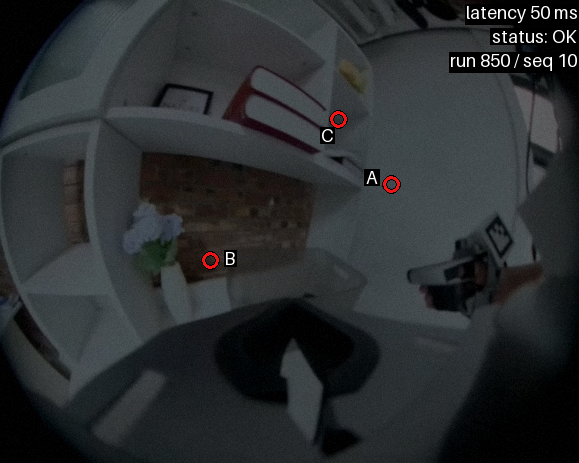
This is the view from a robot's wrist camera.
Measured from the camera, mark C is 51 cm away.
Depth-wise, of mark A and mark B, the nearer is mark B.
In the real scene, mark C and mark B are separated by 84 cm, point to point.
